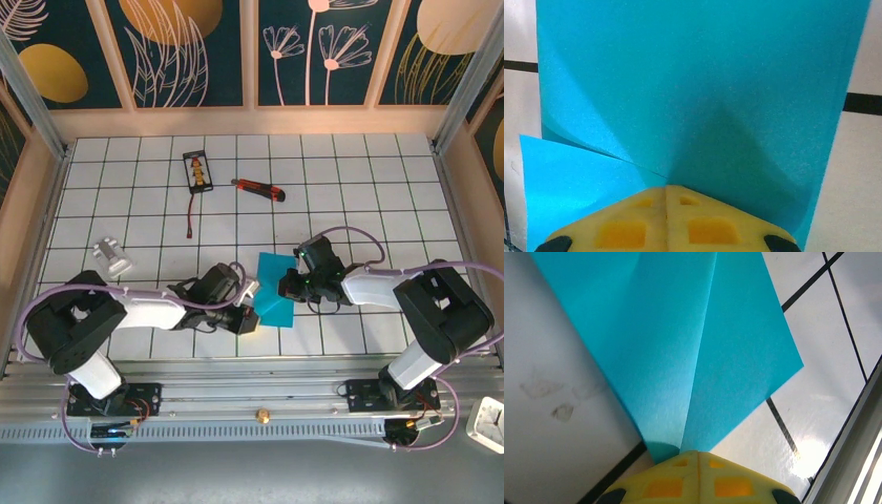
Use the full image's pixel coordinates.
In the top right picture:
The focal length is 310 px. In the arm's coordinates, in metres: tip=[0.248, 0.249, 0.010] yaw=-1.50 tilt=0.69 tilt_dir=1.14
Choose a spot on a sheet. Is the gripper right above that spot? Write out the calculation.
Sheet: pixel (707, 30)
Going straight down, the gripper lands at: (669, 200)
Gap right in the image ≈ 0.014 m
Gap up in the image ≈ 0.050 m
Image right, in the arm's axes = (cos(yaw), sin(yaw)) = (cos(-1.50), sin(-1.50)) = (0.071, -0.997)
Image up, in the arm's axes = (-sin(yaw), cos(yaw)) = (0.997, 0.071)
Move = gap right · image right + gap up · image up = 0.014 · (0.071, -0.997) + 0.050 · (0.997, 0.071) = (0.051, -0.010) m
New position = tip + move = (0.248, 0.249) + (0.051, -0.010) = (0.299, 0.239) m
Distance to move = √(0.051² + (-0.010)²) = 0.052 m
Lined up (within 0.02 m)? 0.052 ≥ 0.02, so no
